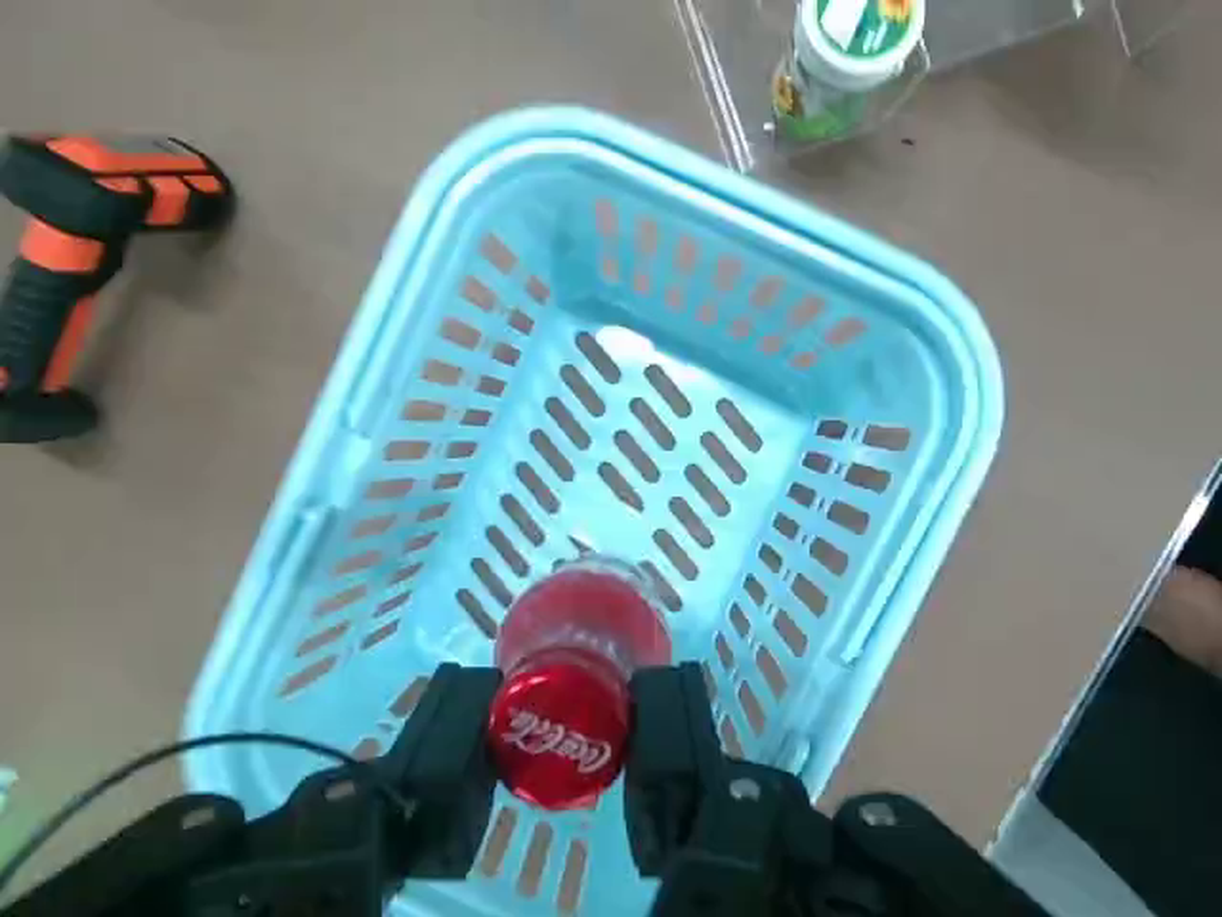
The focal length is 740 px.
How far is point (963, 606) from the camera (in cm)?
44.6
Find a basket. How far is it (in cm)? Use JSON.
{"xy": [621, 352], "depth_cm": 44.5}
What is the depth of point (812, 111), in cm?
37.9
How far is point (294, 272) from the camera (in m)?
0.45
